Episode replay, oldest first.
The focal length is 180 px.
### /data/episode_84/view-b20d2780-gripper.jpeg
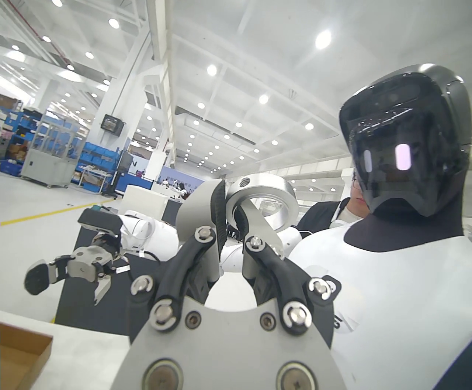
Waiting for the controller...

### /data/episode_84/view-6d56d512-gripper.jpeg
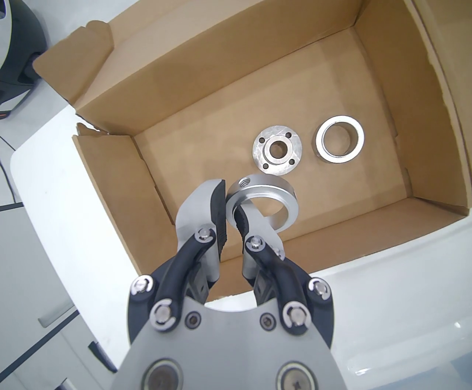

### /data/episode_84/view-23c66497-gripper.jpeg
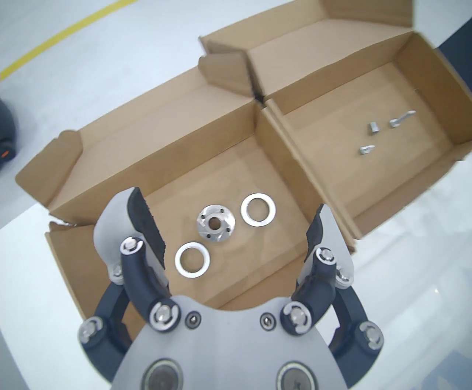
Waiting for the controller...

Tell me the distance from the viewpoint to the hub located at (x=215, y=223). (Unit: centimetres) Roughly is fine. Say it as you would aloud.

twenty-six centimetres

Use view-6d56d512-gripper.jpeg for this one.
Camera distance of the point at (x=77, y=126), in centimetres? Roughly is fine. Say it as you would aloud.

seventeen centimetres

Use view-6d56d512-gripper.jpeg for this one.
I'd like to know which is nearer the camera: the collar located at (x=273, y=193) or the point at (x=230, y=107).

the collar located at (x=273, y=193)

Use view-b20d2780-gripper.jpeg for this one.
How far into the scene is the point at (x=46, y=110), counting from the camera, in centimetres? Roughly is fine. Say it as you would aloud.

four hundred sixty-five centimetres

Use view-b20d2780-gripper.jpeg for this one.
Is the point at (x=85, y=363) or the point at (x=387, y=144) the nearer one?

the point at (x=387, y=144)

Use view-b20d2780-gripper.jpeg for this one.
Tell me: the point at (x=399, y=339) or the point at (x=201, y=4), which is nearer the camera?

the point at (x=399, y=339)

